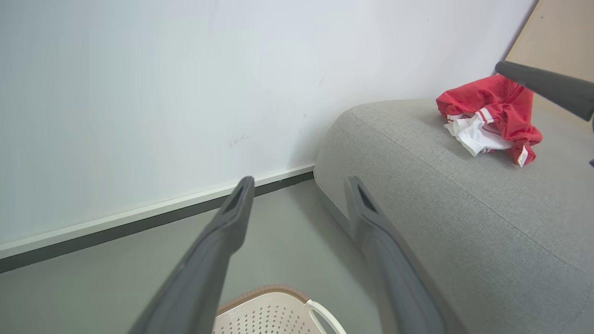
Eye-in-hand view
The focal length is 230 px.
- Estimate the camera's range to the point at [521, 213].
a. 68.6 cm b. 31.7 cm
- b
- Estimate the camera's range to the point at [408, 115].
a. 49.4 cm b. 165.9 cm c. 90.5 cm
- a
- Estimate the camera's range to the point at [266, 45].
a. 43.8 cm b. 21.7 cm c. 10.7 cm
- a
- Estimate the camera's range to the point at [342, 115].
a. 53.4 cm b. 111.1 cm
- a
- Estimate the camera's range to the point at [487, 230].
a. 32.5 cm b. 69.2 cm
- a
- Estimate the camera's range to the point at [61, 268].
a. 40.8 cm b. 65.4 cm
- a
